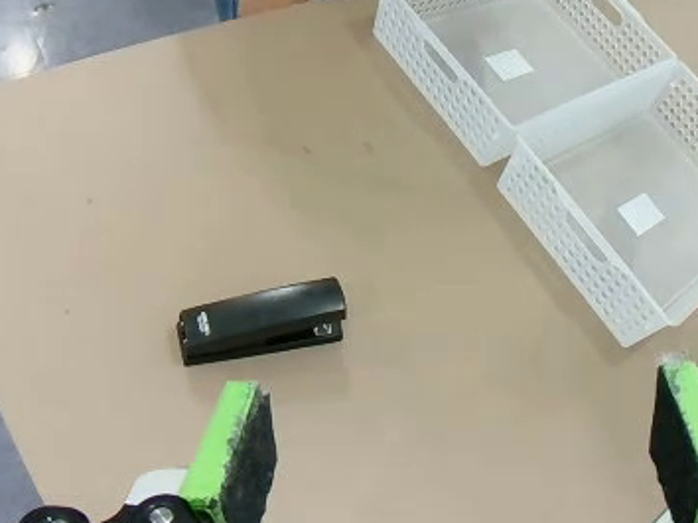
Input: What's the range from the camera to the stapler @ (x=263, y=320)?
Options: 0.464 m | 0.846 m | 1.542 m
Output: 0.464 m
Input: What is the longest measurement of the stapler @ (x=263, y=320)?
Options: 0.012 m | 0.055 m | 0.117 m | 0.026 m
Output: 0.117 m
